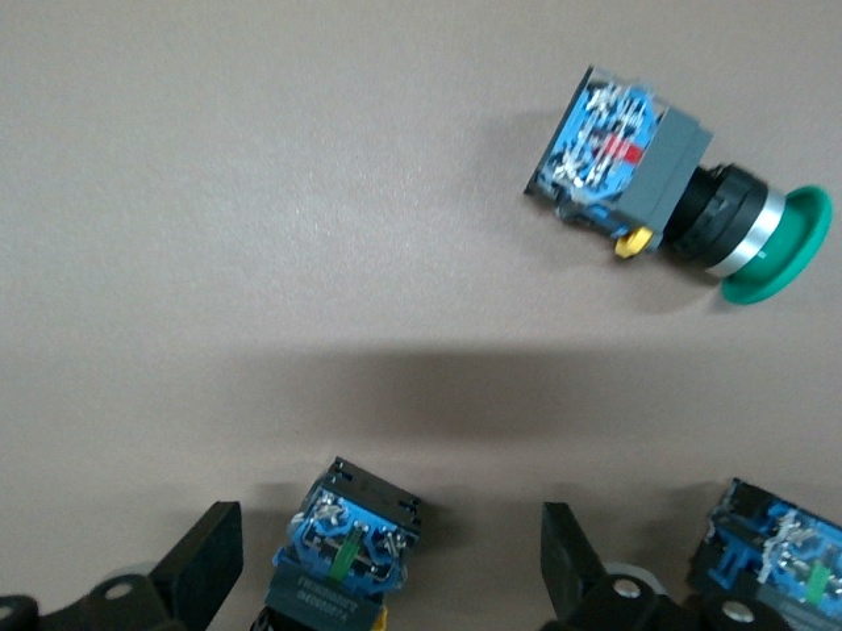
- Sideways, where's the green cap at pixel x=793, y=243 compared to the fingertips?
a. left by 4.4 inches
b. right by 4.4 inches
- b. right by 4.4 inches
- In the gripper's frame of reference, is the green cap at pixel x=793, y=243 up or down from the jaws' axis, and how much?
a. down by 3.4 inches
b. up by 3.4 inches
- b. up by 3.4 inches
